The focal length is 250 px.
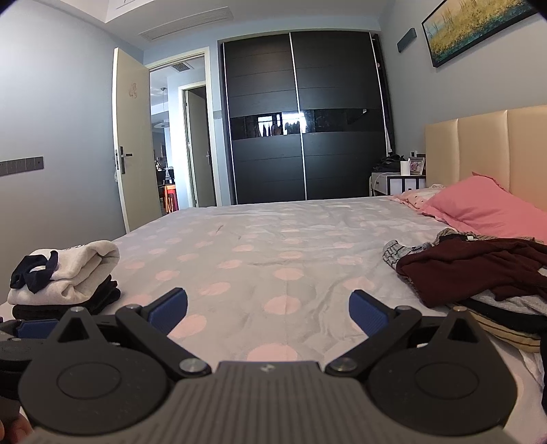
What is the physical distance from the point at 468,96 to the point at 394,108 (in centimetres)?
122.1

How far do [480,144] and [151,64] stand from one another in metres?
3.10

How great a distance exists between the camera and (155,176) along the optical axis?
2544 mm

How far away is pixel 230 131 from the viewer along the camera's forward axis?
2422mm

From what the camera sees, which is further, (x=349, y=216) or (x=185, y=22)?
(x=185, y=22)

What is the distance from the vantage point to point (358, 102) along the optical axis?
2188 millimetres

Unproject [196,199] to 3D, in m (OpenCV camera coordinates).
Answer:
(-1.083, -0.475, 3.670)

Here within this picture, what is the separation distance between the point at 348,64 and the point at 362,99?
40.3cm

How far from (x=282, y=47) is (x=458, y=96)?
1.80 metres

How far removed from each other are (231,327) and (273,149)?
87.91 inches

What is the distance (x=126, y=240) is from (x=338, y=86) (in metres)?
2.28

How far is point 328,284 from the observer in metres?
0.54

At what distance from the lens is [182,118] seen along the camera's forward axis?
3271mm

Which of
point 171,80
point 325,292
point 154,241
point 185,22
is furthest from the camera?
point 171,80

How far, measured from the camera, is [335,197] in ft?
8.03

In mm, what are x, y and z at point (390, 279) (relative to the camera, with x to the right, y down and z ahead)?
(267, 106, 515)

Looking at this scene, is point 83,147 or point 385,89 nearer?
point 83,147

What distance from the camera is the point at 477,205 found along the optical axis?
28.57 inches

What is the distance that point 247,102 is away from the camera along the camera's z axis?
2.33 metres

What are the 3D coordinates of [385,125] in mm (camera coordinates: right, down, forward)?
(1157, -1066, 2226)

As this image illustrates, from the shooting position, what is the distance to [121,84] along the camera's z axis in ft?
5.75

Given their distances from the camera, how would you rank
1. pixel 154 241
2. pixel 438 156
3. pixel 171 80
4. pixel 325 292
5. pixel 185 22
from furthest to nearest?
pixel 171 80
pixel 185 22
pixel 438 156
pixel 154 241
pixel 325 292

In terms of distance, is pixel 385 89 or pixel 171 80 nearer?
pixel 385 89
